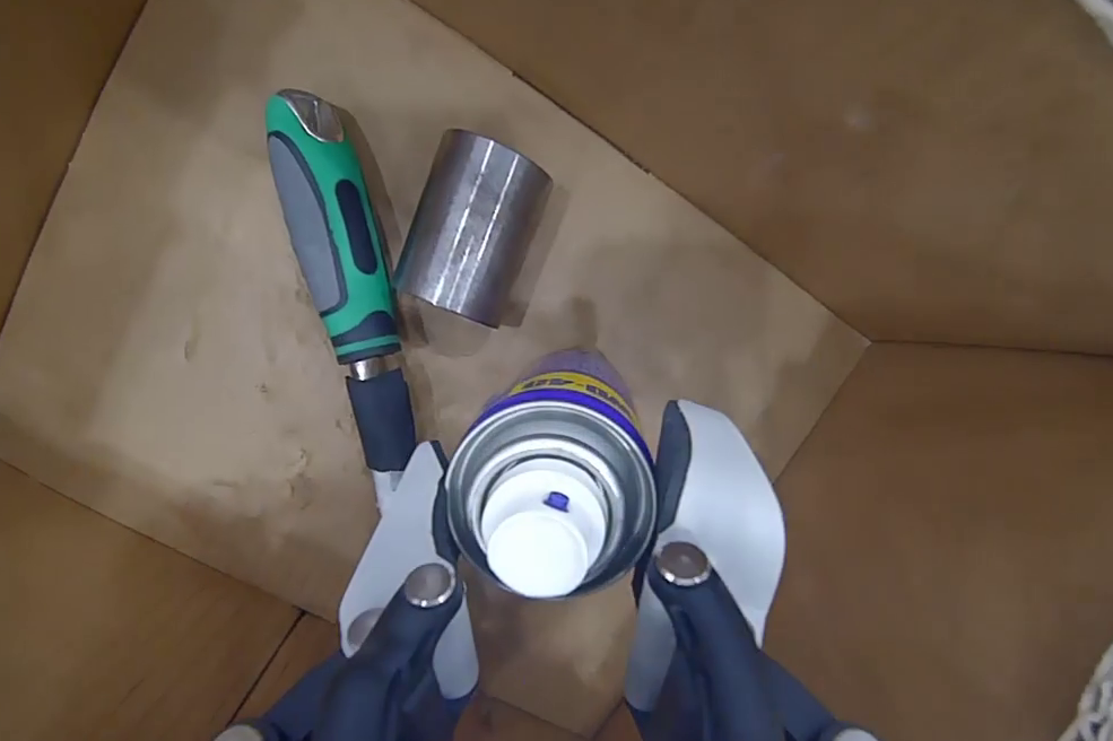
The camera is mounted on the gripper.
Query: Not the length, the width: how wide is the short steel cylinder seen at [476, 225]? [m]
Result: 0.039
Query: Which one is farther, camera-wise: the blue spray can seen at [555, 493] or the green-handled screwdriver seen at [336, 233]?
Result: green-handled screwdriver
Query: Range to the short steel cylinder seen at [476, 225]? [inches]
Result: 7.1
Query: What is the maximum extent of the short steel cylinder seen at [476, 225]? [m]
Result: 0.057
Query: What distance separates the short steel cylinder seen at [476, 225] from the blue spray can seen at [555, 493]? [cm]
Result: 11.8
